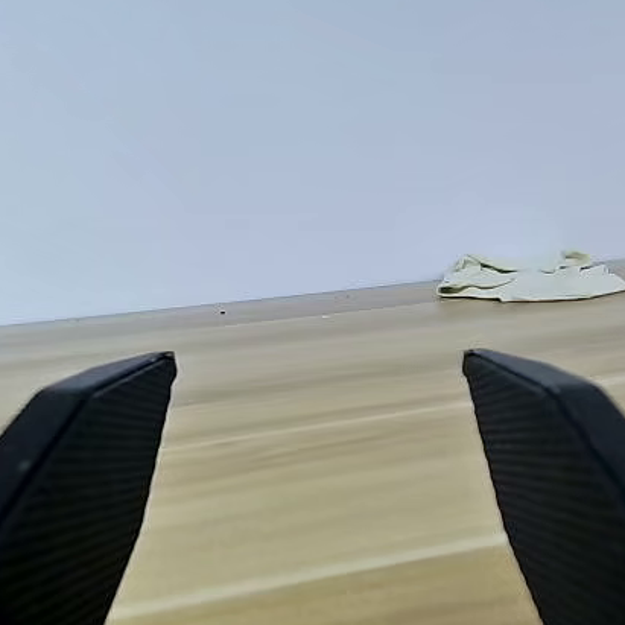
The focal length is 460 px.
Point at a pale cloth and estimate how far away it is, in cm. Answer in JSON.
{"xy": [539, 276], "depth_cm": 56.2}
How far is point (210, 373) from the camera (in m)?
0.356
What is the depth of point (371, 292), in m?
0.569
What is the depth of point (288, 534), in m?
0.172
